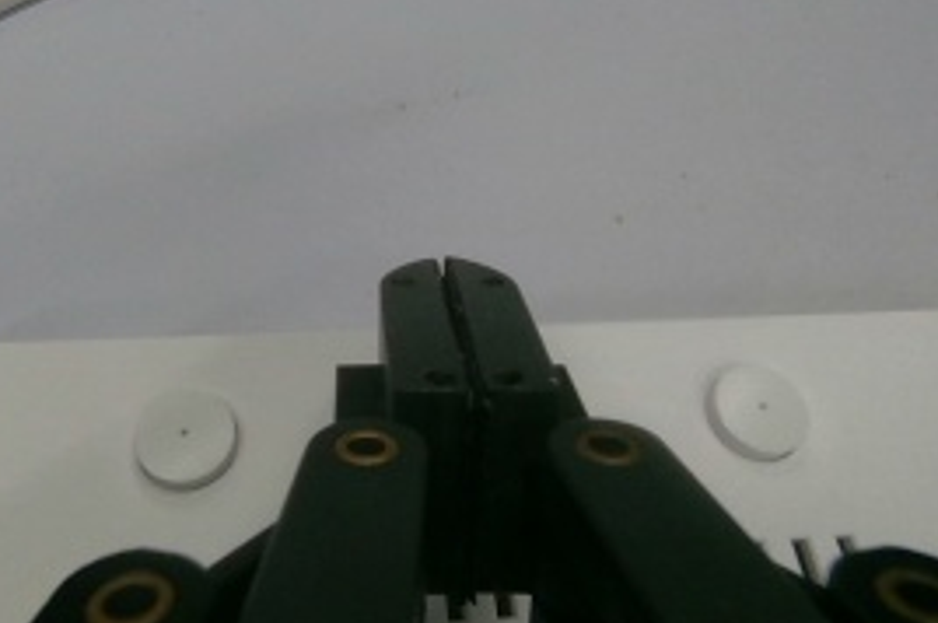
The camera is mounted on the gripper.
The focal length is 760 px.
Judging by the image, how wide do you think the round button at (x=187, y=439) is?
14 mm
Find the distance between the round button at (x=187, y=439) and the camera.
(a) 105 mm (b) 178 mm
a
